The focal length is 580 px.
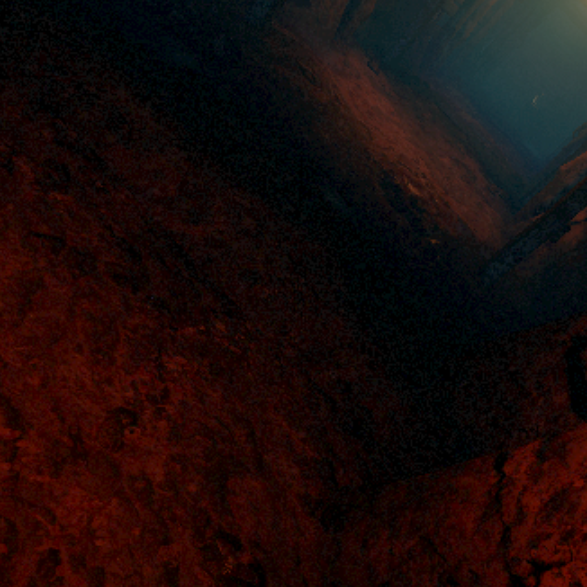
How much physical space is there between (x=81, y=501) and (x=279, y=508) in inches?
34.1

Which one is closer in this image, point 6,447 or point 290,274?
point 6,447

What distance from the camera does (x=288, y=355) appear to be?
344cm

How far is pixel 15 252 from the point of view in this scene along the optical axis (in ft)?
8.27

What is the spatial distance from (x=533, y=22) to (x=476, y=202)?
16.8 m

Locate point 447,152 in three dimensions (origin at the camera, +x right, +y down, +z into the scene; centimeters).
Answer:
(271, -237, 1063)

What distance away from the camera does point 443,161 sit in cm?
1013

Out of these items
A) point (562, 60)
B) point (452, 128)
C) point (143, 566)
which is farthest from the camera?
point (562, 60)

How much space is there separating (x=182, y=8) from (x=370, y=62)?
546 centimetres

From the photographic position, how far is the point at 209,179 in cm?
395

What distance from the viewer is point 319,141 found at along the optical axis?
21.9 feet

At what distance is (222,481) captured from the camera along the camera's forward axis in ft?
7.67

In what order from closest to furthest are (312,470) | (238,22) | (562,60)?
(312,470) → (238,22) → (562,60)

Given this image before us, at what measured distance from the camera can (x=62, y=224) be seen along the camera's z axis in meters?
2.85

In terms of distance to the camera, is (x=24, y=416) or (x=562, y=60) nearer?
(x=24, y=416)

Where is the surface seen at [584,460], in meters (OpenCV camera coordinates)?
(1.11, 0.64, 2.12)

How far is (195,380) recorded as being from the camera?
2.68 meters

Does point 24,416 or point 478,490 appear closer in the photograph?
point 24,416

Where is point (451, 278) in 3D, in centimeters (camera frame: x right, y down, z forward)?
(175, -12, 648)

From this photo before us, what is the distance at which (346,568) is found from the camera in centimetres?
228

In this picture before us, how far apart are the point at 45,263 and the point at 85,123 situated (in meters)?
1.42

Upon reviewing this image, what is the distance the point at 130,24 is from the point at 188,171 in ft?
7.16

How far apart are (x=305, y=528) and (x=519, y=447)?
3.26 ft
